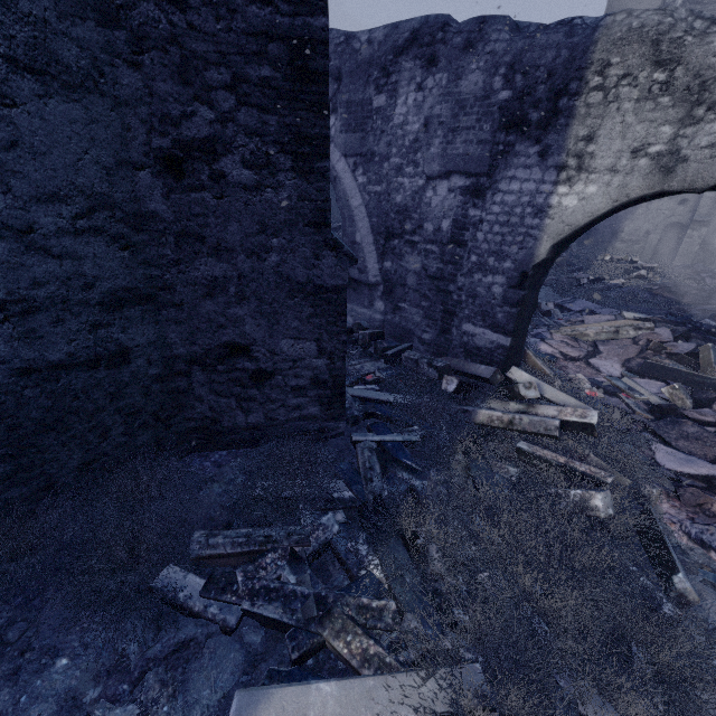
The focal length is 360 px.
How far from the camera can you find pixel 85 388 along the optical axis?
2953mm

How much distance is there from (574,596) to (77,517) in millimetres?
3720

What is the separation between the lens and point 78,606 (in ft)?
7.95

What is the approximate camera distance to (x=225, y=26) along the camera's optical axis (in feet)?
8.08

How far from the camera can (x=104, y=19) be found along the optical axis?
7.59ft

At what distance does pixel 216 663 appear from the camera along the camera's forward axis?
2.28 metres

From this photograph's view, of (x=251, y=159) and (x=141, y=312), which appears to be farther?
(x=141, y=312)

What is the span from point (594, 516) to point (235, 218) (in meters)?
3.99

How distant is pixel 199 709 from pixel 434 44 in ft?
21.7

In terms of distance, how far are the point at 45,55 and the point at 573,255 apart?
17.7 metres

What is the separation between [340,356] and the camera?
12.5 ft

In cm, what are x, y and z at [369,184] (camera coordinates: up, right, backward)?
(271, 18, -557)

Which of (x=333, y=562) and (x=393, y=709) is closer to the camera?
(x=393, y=709)

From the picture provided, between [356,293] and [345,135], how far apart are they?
98.5 inches

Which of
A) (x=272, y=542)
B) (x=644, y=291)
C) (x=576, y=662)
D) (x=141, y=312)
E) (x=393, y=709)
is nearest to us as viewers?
(x=393, y=709)

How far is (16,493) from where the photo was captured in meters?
2.83

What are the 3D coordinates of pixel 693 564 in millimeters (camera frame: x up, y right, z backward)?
(-1800, 2921, -3121)

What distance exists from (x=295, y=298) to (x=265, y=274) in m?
0.35

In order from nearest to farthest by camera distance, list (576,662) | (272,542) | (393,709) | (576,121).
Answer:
(393,709) → (576,662) → (272,542) → (576,121)

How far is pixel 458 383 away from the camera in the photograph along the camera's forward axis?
454 cm

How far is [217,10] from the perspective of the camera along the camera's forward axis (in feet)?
7.94

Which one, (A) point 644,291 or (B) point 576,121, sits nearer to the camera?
(B) point 576,121

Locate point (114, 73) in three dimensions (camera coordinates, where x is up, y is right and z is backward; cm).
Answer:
(194, -166, -244)
